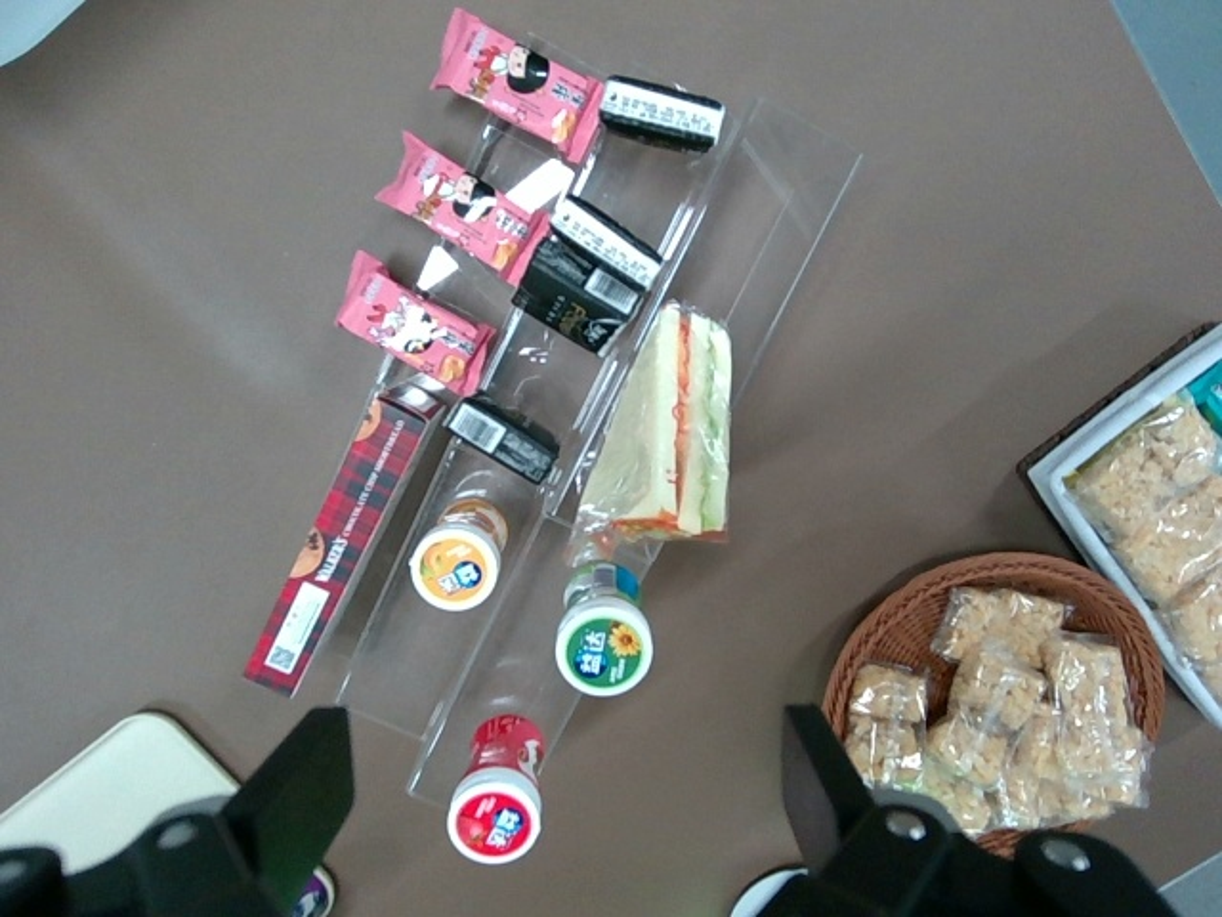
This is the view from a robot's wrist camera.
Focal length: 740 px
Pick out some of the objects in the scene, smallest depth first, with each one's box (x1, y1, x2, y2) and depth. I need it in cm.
1. wrapped sandwich: [575, 302, 731, 543]; 37.5 cm
2. pink snack packet: [432, 10, 603, 162]; 50.5 cm
3. red plaid box: [244, 397, 437, 695]; 50.5 cm
4. pink snack packet: [376, 132, 535, 275]; 51.2 cm
5. pink snack packet: [336, 250, 495, 397]; 53.4 cm
6. wrapped rice snack: [1067, 394, 1218, 541]; 56.8 cm
7. wrapped rice snack: [1113, 476, 1222, 608]; 58.1 cm
8. clear plastic tray: [340, 101, 859, 804]; 58.9 cm
9. wrapped rice snack: [949, 640, 1046, 732]; 59.6 cm
10. wrapped rice snack: [926, 713, 1008, 789]; 59.7 cm
11. wrapped rice snack: [1041, 632, 1130, 726]; 60.4 cm
12. wrapped rice snack: [918, 762, 993, 837]; 60.7 cm
13. wrapped rice snack: [932, 586, 1069, 667]; 61.4 cm
14. wrapped rice snack: [850, 663, 928, 724]; 62.2 cm
15. brown wicker basket: [823, 552, 1165, 856]; 64.1 cm

